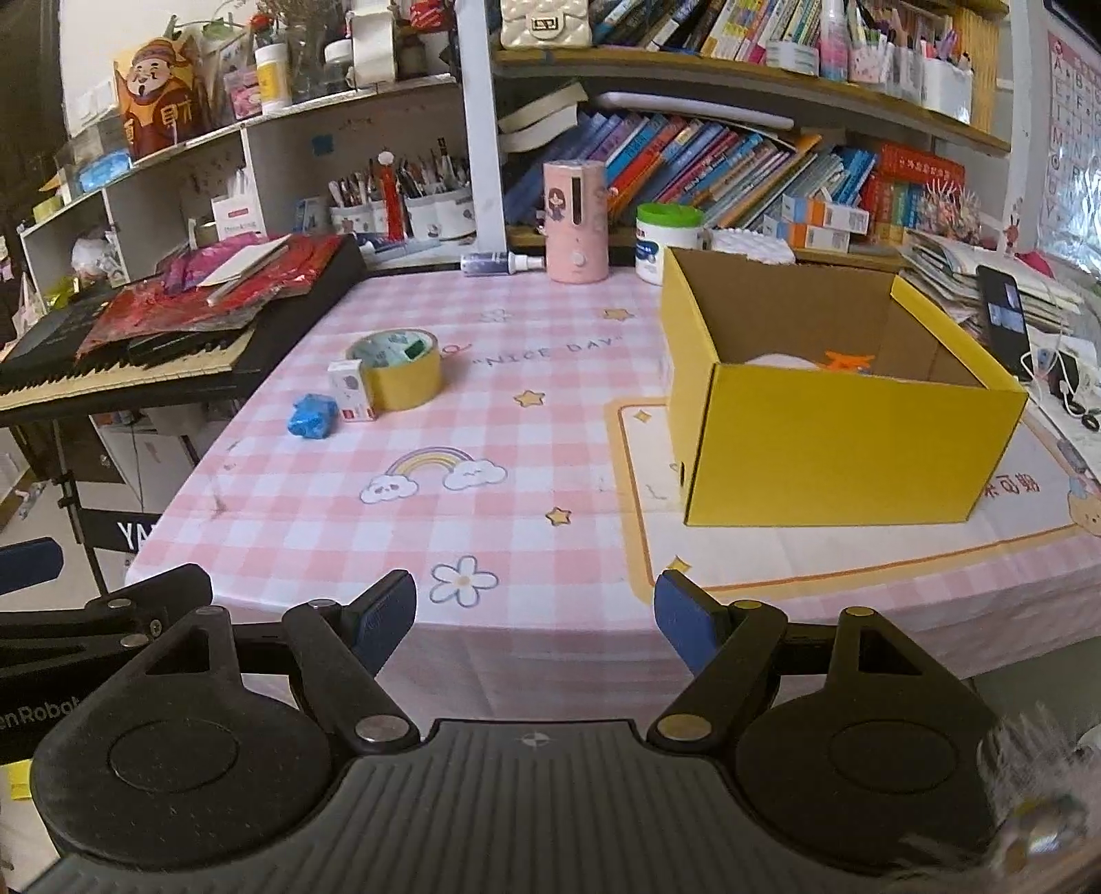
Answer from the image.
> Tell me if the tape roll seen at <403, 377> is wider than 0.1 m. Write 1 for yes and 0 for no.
0
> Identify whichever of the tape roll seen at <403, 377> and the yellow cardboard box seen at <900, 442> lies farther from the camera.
I'd go with the tape roll.
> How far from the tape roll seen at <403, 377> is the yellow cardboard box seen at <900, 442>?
Estimated: 378 mm.
